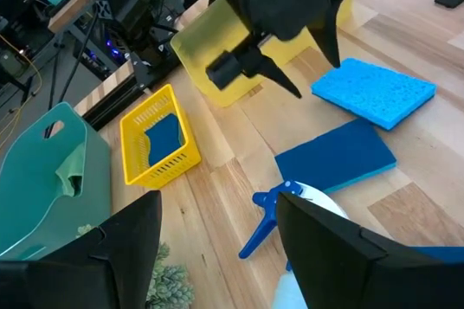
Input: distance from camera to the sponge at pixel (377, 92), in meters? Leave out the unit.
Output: 0.300
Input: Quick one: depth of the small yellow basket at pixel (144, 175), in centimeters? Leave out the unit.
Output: 39.5
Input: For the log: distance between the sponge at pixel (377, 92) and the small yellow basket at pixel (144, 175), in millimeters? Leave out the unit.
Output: 301
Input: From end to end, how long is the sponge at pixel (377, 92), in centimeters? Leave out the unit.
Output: 10.5
